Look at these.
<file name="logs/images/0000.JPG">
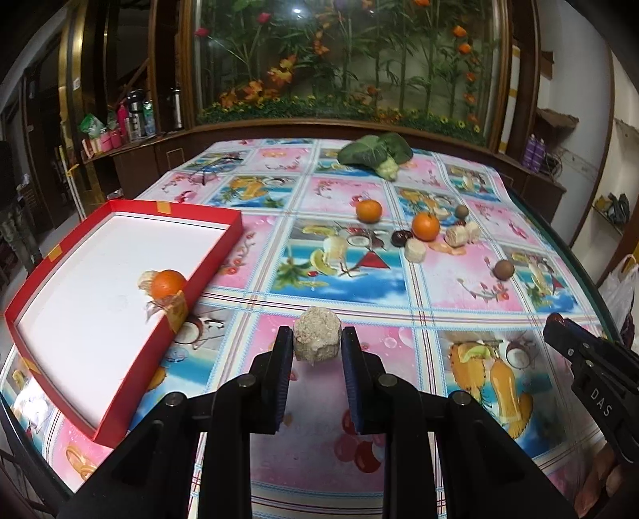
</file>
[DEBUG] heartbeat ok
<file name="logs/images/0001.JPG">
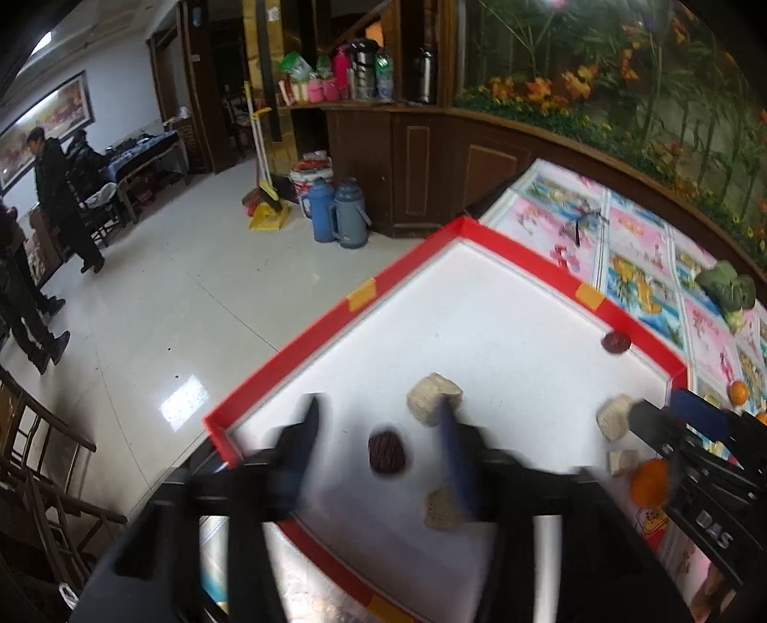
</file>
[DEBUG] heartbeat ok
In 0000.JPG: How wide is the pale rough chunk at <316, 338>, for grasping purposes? 2.2 cm
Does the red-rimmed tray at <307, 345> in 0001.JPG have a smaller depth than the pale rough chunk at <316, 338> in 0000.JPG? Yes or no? No
